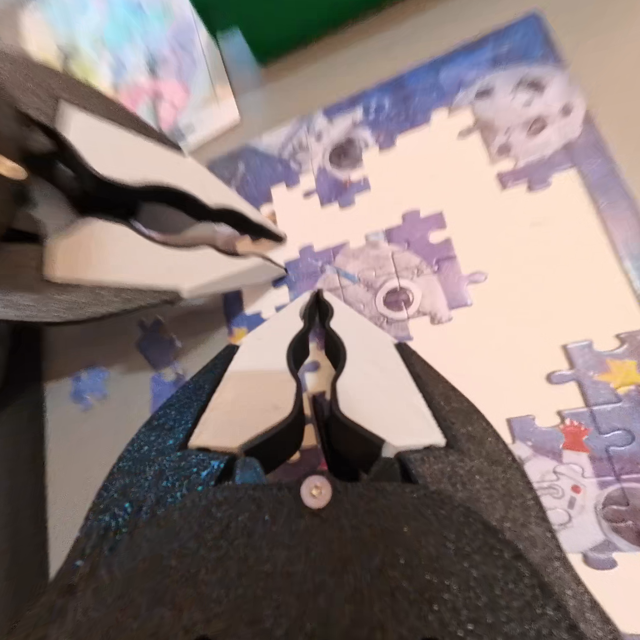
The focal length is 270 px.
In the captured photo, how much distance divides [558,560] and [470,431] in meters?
0.025

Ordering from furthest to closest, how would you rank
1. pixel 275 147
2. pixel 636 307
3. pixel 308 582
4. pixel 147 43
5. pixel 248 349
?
pixel 147 43 > pixel 275 147 > pixel 636 307 > pixel 248 349 > pixel 308 582

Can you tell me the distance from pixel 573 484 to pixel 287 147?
0.236 metres

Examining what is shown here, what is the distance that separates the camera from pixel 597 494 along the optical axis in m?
0.110

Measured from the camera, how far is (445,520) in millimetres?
47

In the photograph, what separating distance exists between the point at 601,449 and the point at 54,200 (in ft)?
0.804

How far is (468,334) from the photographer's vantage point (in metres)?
0.133

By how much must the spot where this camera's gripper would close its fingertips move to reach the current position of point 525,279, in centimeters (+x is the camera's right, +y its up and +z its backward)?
(10.0, 0.4, 2.3)

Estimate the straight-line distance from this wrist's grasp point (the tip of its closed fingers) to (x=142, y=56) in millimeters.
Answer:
284

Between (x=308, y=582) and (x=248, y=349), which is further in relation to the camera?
(x=248, y=349)

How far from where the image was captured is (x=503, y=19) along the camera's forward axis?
0.496ft

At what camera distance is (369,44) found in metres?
0.175

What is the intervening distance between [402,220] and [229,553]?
0.511 feet

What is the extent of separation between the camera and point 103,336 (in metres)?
0.204

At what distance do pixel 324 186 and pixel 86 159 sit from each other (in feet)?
0.380

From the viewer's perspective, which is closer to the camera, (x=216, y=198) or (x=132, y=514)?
(x=132, y=514)

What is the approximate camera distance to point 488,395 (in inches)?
4.99

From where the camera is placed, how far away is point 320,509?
0.167ft

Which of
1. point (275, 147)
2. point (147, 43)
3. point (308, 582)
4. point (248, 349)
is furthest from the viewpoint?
point (147, 43)

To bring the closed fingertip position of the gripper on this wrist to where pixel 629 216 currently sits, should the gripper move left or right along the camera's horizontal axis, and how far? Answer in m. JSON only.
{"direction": "right", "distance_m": 0.140}

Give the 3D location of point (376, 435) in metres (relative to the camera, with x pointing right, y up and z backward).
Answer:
(0.014, -0.028, -0.065)

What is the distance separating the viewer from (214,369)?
0.085m

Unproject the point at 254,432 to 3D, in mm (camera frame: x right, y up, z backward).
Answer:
(-16, -28, -66)

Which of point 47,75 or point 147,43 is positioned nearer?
point 47,75

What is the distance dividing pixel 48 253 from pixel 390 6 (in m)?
0.243

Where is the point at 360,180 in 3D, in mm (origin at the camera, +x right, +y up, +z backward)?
(24, 84, -162)

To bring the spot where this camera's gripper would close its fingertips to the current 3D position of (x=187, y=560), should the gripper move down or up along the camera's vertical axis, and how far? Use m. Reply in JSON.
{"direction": "down", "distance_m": 0.054}
